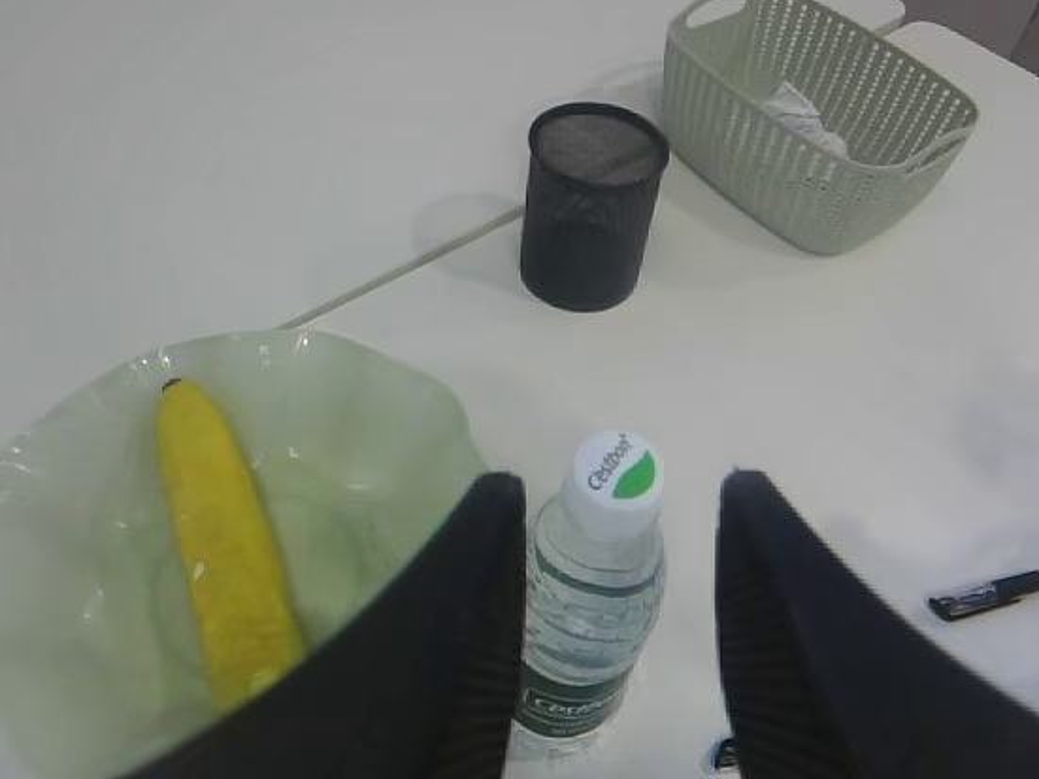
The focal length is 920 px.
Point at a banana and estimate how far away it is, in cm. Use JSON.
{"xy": [253, 642], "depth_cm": 37.4}
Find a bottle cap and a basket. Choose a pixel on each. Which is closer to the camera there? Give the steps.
Bottle cap: at (613, 485), depth ≈ 29.0 cm
Basket: at (902, 117), depth ≈ 70.2 cm
Comparison: 29.0 < 70.2
Closer: bottle cap
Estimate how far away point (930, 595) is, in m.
0.483
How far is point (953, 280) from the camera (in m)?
0.662
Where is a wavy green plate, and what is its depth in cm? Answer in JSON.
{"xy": [359, 447], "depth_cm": 46.7}
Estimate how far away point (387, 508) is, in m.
0.461
